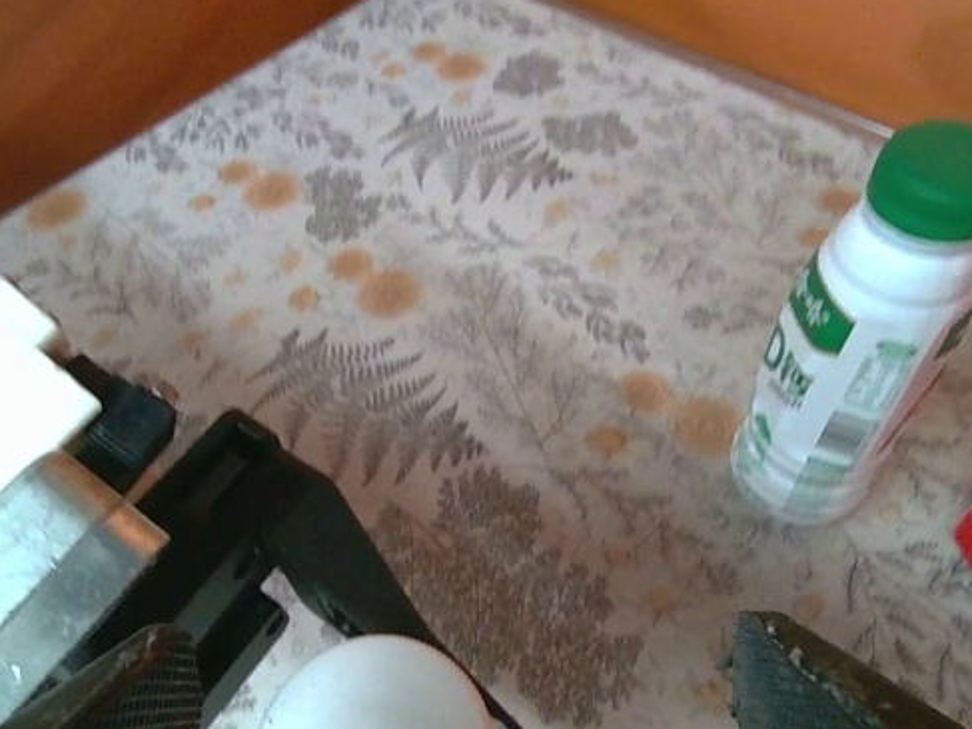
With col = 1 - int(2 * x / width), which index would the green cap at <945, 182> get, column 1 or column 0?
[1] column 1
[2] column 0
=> [2]
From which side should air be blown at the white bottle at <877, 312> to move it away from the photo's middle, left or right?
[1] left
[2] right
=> [1]
